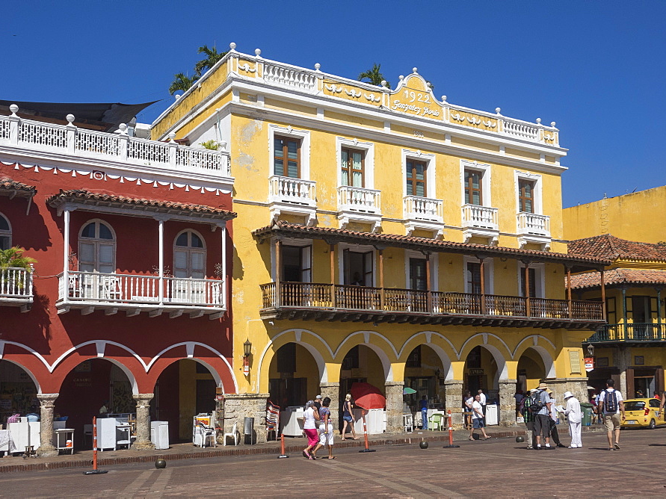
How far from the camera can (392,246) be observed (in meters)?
28.5

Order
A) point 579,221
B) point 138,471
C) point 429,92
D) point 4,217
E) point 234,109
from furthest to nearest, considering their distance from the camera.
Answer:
point 579,221, point 429,92, point 234,109, point 4,217, point 138,471

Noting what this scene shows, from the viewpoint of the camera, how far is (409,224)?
2955 cm

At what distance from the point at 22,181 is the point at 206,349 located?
708cm

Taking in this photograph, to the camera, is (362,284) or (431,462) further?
(362,284)

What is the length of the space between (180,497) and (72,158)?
1257cm

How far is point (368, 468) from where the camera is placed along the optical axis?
17.9 m

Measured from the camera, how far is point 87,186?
23.7 meters

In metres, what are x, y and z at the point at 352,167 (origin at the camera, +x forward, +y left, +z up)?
(29.30, -0.67, 2.81)

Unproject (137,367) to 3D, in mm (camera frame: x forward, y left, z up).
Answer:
(23796, 5494, -3302)

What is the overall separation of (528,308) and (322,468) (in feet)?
49.8

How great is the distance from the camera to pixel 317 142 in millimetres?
28276

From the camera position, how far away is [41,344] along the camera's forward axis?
22.3 metres

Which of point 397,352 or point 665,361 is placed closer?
point 397,352

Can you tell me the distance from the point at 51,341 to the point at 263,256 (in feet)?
23.4

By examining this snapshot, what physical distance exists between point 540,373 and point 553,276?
3.99 metres

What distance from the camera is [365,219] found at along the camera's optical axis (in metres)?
28.5

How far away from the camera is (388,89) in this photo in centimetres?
3037

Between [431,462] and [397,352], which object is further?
[397,352]

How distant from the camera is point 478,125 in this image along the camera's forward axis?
107 feet

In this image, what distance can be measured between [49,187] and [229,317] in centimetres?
651

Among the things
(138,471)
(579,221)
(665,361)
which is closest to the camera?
(138,471)

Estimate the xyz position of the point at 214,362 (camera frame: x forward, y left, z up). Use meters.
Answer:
(25.28, 3.54, -3.37)
